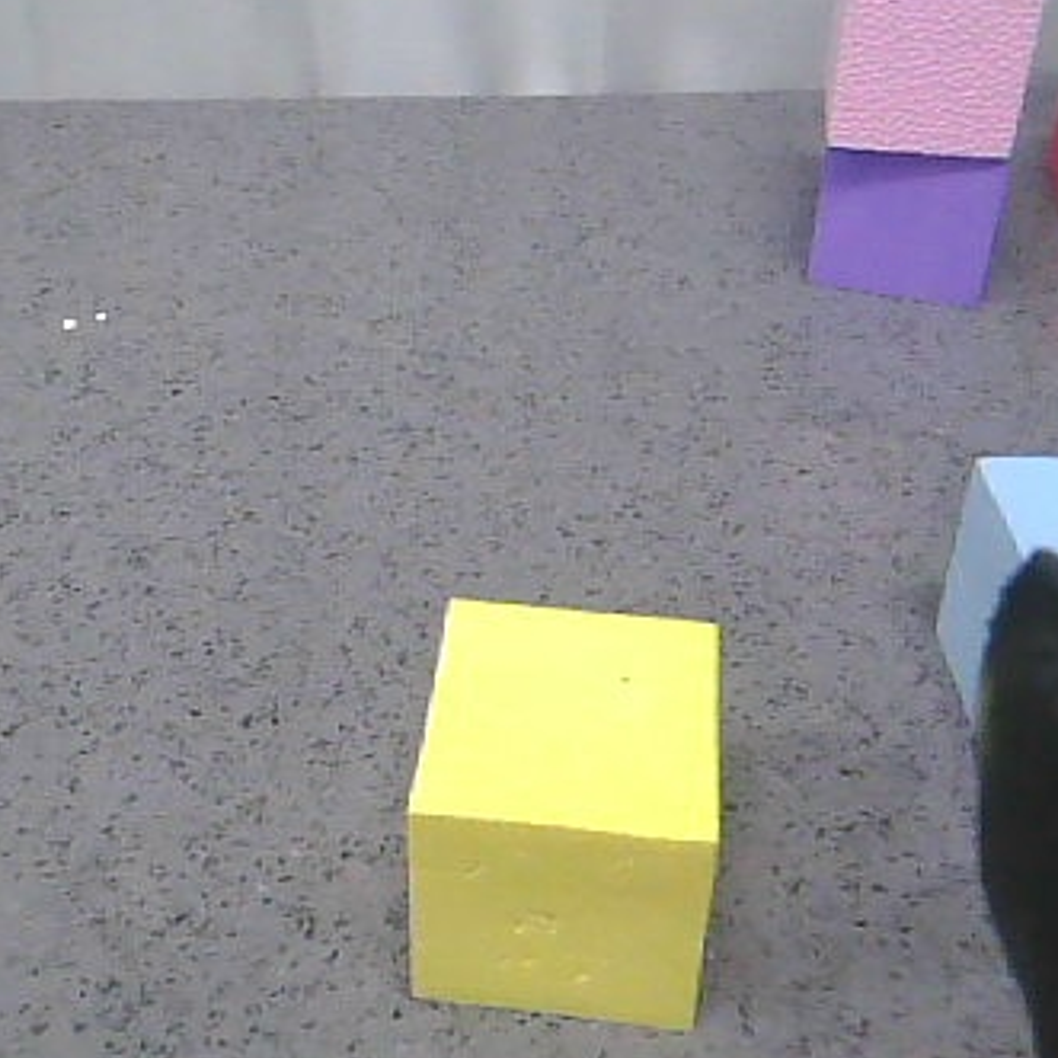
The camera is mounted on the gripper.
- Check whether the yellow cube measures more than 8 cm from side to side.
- No
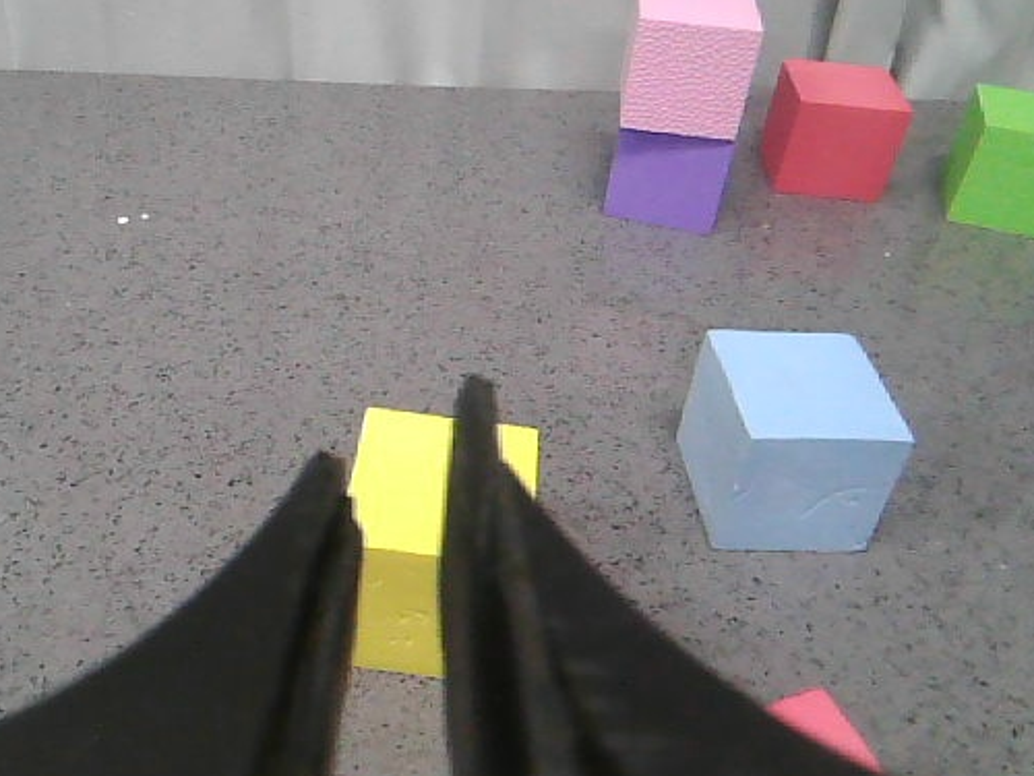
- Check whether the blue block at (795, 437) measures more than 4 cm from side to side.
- Yes
